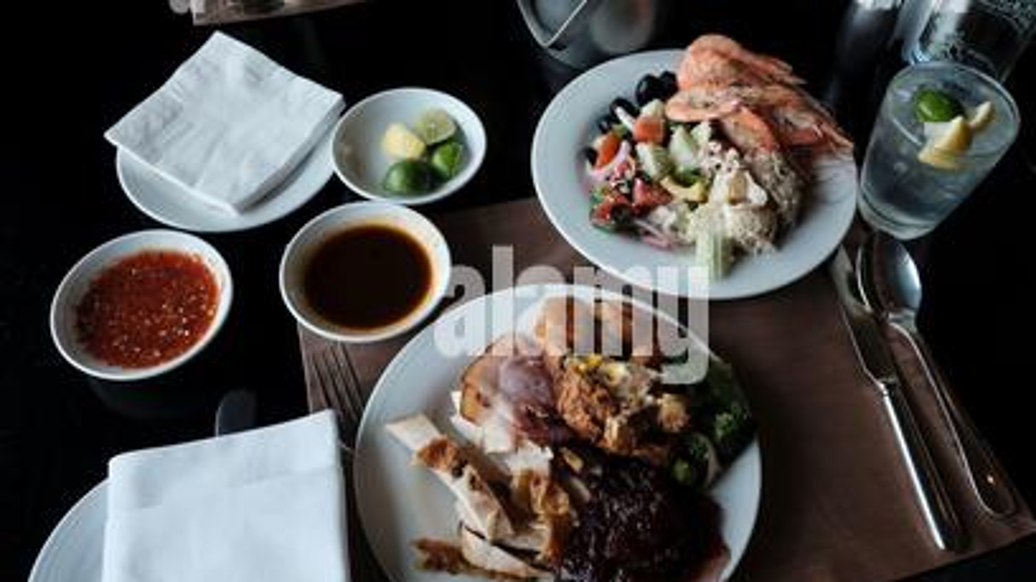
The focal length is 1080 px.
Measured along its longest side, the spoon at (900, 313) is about 22 cm.
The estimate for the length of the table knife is 21 cm.
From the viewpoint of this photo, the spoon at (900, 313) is 75 cm away.
